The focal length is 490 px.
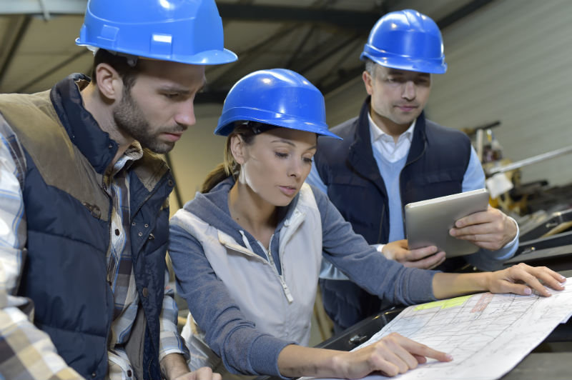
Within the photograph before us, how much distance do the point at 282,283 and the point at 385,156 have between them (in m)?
0.90

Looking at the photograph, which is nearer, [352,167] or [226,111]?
[226,111]

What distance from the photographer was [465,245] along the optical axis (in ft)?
5.41

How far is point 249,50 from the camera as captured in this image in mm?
7773

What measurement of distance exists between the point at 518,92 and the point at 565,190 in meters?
2.24

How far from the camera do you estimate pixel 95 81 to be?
1227 mm

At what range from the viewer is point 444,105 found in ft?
24.5

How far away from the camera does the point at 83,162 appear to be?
114cm

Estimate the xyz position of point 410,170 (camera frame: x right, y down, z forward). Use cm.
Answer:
(52, -8, 207)

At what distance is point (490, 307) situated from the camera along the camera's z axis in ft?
3.96

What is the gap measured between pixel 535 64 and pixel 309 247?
5.78 meters

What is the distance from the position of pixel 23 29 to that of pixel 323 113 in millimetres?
4753

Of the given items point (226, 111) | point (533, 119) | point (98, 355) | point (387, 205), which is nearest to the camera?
point (98, 355)

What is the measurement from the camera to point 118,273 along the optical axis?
1.26 meters

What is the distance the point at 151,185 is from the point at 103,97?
266 mm

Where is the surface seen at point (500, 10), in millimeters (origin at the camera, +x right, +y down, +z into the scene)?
(2860, -2394, 6539)

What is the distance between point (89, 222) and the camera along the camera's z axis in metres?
1.07

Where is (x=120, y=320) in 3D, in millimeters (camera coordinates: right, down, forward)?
(-438, 345, 1300)

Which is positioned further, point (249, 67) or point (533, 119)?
point (249, 67)

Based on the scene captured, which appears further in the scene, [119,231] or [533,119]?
[533,119]

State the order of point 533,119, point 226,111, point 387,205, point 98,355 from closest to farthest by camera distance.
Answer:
point 98,355
point 226,111
point 387,205
point 533,119

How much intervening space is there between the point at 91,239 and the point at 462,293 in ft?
3.28

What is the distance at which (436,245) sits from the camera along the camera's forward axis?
1.62m
